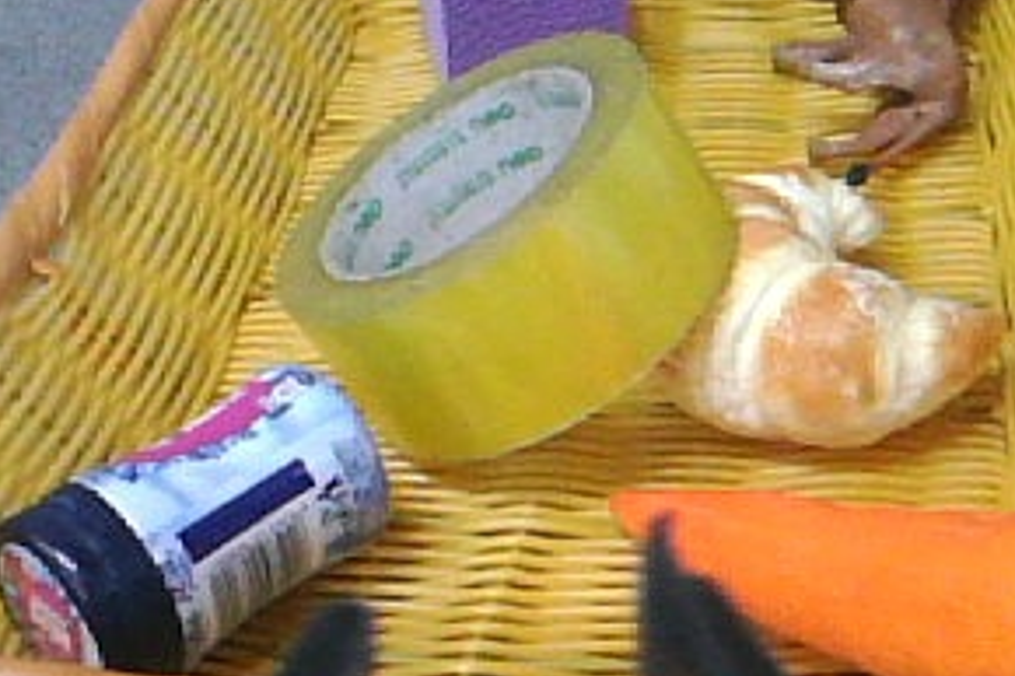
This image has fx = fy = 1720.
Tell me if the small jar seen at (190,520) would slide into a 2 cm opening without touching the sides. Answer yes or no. No
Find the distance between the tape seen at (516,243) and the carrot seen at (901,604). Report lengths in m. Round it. 0.12 m
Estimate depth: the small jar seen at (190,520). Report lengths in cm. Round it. 37 cm
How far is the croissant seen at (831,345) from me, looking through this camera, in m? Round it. 0.41 m
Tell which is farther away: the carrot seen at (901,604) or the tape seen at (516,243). The tape
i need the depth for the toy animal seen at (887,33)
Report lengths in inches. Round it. 21 in
